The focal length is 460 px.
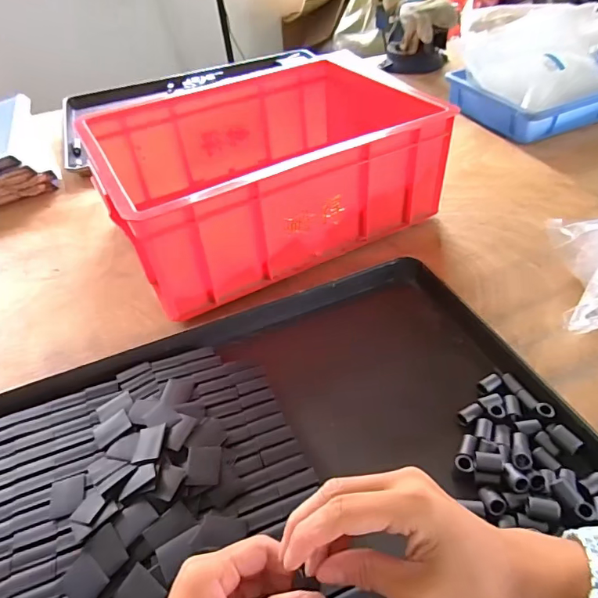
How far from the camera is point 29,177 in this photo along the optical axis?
73.6 cm

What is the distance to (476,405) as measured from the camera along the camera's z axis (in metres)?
0.408

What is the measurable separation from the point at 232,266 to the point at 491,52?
72.4cm

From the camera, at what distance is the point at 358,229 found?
583 millimetres

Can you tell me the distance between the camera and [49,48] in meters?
2.272

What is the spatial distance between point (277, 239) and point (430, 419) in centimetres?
25.1

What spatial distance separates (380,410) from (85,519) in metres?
0.265

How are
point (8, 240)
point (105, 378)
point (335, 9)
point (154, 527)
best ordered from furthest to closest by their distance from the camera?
point (335, 9), point (8, 240), point (105, 378), point (154, 527)

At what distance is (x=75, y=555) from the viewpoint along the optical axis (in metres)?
0.342

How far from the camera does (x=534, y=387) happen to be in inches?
16.30

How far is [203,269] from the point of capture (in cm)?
49.9

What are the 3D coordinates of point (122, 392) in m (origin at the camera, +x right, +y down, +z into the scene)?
(-0.169, 0.089, 0.443)

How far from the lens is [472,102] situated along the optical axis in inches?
34.30

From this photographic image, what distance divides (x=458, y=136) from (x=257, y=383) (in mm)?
594

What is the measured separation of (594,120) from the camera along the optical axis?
2.732ft

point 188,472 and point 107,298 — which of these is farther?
point 107,298

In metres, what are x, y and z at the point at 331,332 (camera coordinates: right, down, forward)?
(0.036, 0.037, 0.517)

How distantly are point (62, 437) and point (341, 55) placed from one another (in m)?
1.088

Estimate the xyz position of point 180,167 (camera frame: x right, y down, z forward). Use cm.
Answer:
(-18.0, -20.0, 70.4)

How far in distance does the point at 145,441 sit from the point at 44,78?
2575 millimetres

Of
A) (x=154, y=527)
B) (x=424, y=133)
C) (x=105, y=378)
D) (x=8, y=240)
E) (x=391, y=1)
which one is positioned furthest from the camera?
(x=391, y=1)

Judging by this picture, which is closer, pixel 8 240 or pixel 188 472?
pixel 188 472

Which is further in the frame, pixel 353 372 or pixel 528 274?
pixel 528 274
